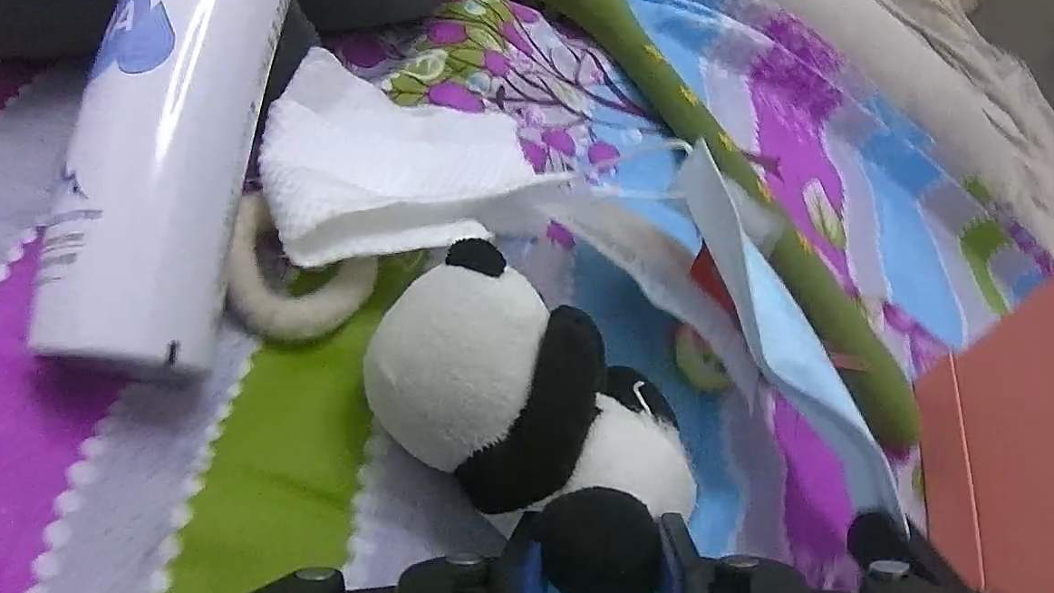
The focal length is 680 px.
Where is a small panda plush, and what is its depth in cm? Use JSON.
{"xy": [491, 385], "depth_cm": 15.9}
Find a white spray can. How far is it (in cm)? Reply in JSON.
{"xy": [139, 229], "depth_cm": 14.2}
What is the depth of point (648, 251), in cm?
24.9
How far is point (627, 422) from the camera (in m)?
0.17
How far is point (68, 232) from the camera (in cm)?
13.3
